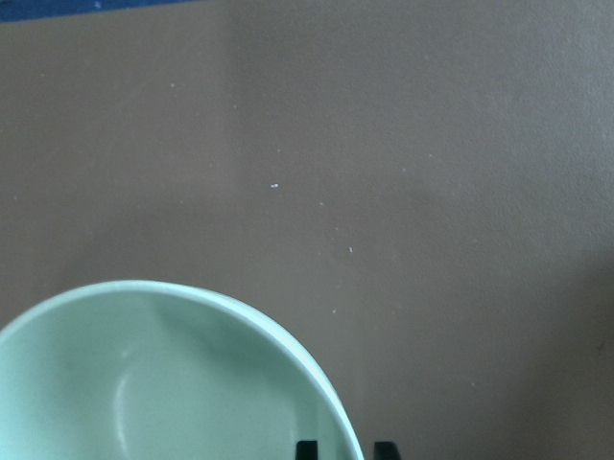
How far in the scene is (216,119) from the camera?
0.596 ft

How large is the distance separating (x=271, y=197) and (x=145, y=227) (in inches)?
2.17

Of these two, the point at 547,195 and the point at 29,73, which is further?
the point at 29,73

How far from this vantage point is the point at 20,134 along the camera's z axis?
0.630 ft

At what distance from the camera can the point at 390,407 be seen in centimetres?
17.6

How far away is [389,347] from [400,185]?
64 mm

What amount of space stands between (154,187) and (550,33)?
0.166 meters

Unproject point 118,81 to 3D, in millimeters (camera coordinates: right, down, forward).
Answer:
(-80, -62, 186)

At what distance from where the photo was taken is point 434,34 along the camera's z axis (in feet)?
0.559

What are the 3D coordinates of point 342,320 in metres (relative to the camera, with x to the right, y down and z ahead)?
(0.014, 0.037, 0.178)

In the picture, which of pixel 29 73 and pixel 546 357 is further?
pixel 29 73

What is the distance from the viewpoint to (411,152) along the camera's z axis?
17.3cm

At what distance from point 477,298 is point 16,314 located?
19.5cm

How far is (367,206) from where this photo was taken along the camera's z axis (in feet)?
0.575

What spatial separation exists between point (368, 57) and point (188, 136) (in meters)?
0.079

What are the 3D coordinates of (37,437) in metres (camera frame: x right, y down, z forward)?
(-0.103, 0.079, 0.167)

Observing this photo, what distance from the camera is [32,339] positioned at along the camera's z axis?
0.532 feet

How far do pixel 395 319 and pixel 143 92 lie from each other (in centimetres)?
13.9

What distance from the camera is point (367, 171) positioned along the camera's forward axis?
0.574ft

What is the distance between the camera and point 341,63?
0.175m
